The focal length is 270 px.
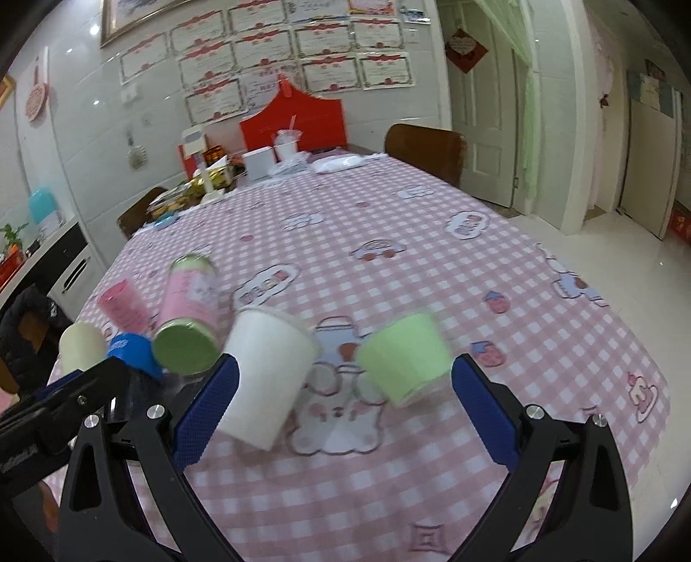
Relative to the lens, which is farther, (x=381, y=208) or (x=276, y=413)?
(x=381, y=208)

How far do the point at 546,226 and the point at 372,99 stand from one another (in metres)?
1.647

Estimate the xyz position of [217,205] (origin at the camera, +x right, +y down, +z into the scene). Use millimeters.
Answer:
(-339, -202, 636)

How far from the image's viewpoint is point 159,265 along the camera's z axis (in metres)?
0.429

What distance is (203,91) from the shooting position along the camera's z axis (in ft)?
2.742

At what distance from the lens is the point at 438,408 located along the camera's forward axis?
0.170m

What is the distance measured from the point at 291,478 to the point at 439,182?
558mm

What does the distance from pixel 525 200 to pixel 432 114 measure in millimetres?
1179

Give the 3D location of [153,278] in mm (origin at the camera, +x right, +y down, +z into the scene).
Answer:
(-347, -6, 393)

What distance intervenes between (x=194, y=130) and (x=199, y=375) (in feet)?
2.251

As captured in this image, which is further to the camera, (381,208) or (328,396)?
(381,208)

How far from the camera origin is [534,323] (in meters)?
0.207

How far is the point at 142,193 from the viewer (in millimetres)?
991

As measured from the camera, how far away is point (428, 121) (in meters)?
1.207

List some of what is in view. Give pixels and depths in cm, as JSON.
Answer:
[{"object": "white paper cup", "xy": [268, 372], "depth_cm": 15.6}, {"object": "small green cup", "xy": [404, 357], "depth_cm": 15.1}]

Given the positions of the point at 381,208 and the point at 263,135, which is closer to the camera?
the point at 381,208

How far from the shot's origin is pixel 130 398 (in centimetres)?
14.0

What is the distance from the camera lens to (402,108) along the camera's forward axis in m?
1.138
